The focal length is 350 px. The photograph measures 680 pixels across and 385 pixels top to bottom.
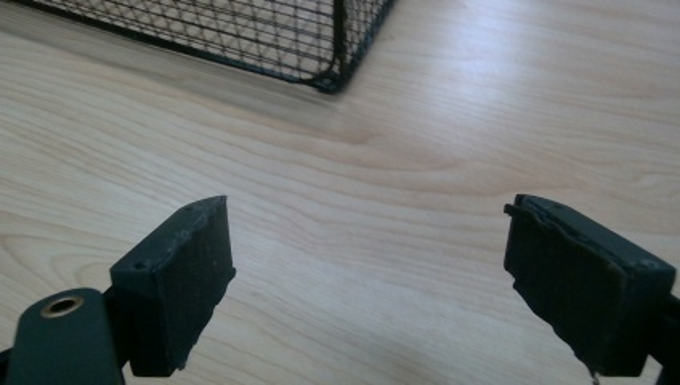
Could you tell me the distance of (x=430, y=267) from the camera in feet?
0.54

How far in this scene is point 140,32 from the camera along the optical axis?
0.24 m

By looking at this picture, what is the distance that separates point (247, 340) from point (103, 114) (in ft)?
0.55

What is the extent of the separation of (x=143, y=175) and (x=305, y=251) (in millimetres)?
100

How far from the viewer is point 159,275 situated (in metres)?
0.06

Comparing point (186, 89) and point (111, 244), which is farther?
point (186, 89)

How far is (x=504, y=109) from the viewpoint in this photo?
0.22m

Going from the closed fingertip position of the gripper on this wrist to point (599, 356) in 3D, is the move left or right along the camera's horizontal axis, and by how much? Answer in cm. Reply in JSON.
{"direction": "right", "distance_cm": 4.1}

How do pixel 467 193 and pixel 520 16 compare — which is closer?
pixel 467 193

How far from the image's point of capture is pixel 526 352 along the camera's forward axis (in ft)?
0.48

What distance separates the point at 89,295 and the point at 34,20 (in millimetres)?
309

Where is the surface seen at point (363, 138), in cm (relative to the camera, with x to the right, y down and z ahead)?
(1.4, -3.1, 20.6)

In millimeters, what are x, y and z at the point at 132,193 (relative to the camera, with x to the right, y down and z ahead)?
(-109, 1, 183)

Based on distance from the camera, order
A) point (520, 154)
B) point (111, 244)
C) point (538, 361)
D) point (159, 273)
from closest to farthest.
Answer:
point (159, 273)
point (538, 361)
point (111, 244)
point (520, 154)

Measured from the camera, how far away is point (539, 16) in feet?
0.91

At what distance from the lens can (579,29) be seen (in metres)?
0.27

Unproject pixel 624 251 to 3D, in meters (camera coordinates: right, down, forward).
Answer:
(0.054, 0.011, 0.065)

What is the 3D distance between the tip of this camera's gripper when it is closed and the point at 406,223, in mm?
70

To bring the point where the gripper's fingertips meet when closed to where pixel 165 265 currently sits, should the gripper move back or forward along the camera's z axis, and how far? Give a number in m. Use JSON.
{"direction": "back", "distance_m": 0.049}

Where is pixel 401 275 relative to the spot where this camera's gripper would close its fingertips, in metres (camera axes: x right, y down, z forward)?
(0.020, 0.032, 0.050)

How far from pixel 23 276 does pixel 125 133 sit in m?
0.09

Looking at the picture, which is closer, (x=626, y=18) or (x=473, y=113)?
(x=473, y=113)

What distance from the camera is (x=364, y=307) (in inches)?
6.08

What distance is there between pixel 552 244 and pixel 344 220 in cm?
11.0

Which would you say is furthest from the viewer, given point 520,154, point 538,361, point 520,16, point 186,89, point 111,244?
point 520,16

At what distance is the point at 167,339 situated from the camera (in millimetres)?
64

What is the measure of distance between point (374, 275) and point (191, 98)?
158 mm
